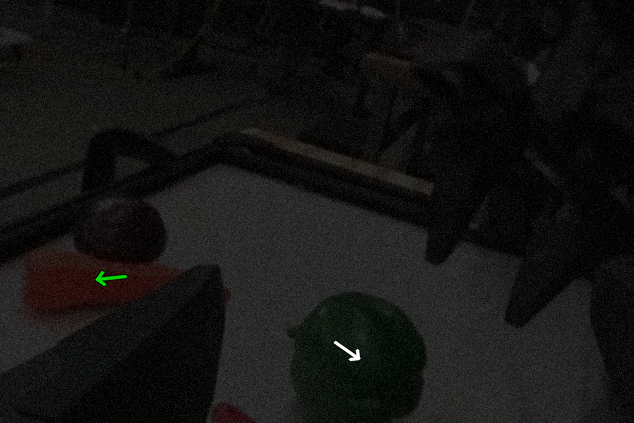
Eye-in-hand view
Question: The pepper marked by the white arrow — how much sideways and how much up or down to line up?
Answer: Left by 0.6 centimeters, down by 16.9 centimeters

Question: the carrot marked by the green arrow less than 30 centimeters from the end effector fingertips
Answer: Nope

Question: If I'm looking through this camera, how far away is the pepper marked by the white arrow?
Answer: About 37.7 centimeters

